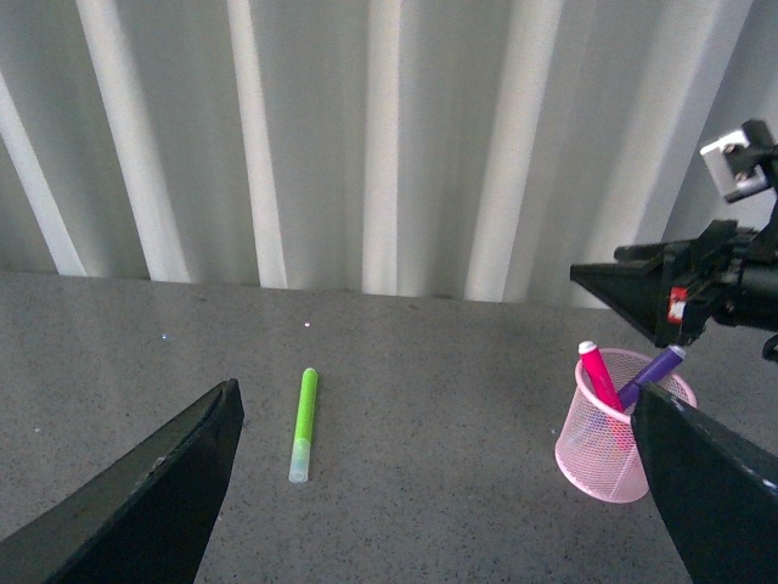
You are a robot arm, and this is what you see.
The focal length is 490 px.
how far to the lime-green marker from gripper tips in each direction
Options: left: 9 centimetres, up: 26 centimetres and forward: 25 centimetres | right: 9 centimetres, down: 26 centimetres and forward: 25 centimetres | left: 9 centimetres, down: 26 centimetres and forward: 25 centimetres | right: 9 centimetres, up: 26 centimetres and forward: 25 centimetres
left: 9 centimetres, down: 26 centimetres and forward: 25 centimetres
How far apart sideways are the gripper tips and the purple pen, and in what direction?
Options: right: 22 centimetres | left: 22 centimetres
right: 22 centimetres
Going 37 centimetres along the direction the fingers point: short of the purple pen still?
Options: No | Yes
No
